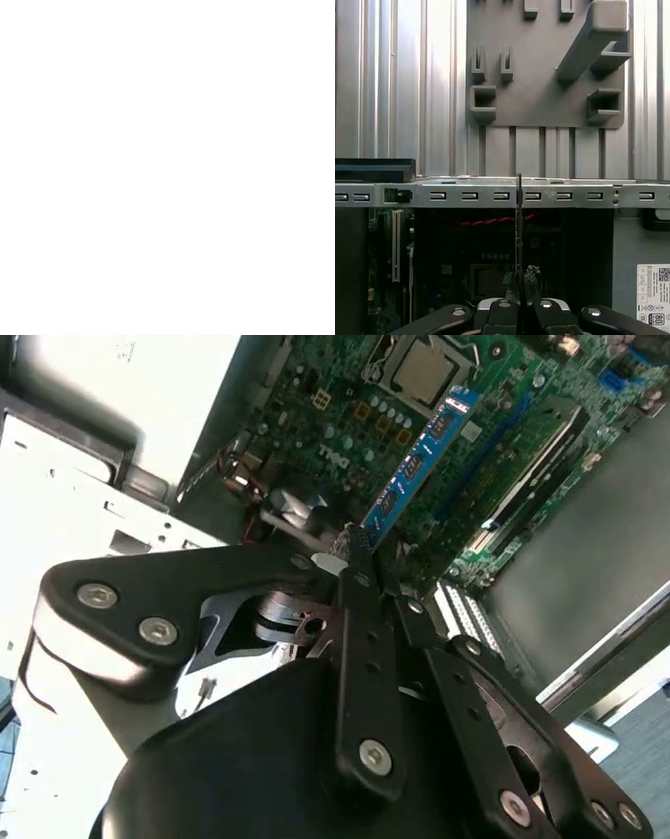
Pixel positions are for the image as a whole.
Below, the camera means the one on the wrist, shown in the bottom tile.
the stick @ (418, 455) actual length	6 cm
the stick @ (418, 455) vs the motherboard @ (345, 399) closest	The stick
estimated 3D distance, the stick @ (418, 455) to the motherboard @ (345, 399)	18 cm
